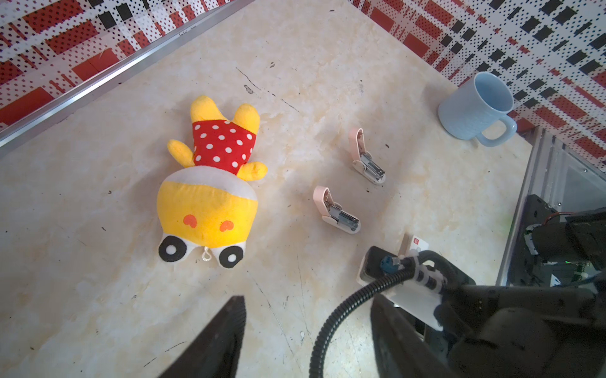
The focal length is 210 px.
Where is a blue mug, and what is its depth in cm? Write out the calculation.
Pixel: (475, 107)
Edges: (459, 87), (504, 142)
Size in pixels = sqrt((504 - 459)^2 + (142 - 87)^2) = 71 px
Real size: about 14.0 cm
Depth = focal length * real size / size in pixels = 210 * 14.0 / 71 = 41.4 cm
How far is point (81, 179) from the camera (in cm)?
29.9
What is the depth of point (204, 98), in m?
0.302
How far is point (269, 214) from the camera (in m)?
0.336
